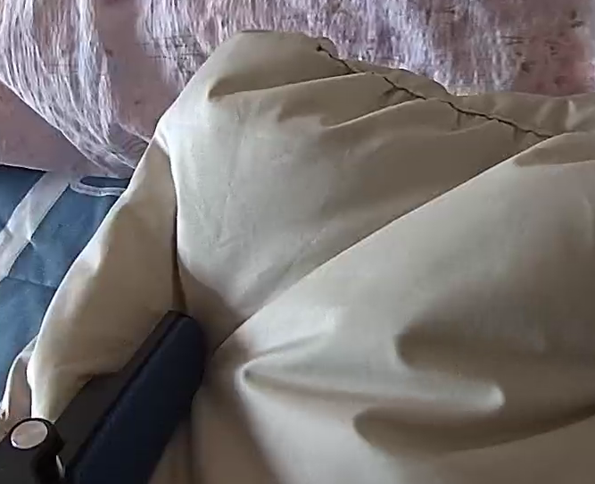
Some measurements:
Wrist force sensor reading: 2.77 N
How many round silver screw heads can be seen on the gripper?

Just one

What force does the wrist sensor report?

2.77 N

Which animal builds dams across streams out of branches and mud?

Beavers build dams out of branches and mud.

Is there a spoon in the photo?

No, there is no spoon in view.

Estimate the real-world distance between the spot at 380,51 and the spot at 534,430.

13.7 centimetres.

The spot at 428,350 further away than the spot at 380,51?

No.

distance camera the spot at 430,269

9.0 centimetres.

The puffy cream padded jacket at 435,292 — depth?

8.8 centimetres.

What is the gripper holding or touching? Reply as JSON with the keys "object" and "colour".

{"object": "puffy fabric item", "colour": "beige"}

